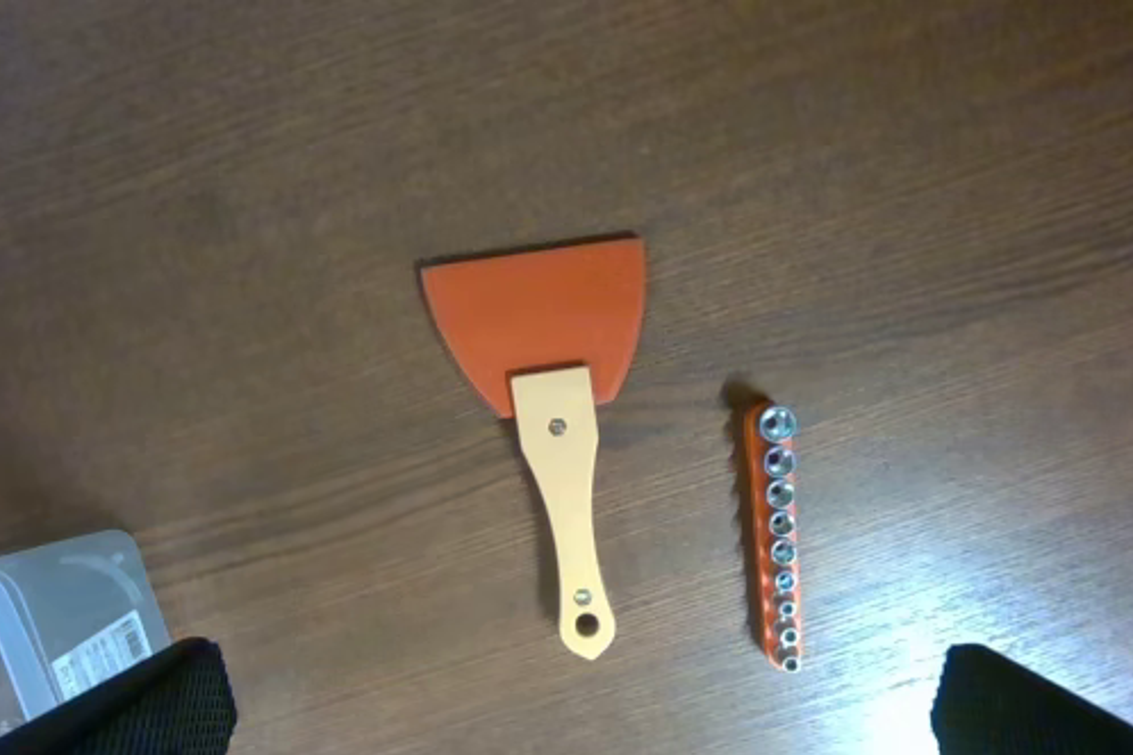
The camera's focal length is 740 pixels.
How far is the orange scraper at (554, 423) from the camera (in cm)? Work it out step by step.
Physical size ≈ 18.2 cm
Endpoints: (530, 250), (588, 658)
Size in pixels = sqrt((588 - 530)^2 + (658 - 250)^2) = 412 px
Distance from the camera = focal length * physical size / size in pixels = 740 * 18.2 / 412 = 32.7 cm
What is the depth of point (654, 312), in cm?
33.4
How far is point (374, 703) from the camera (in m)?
0.342
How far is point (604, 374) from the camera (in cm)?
32.5
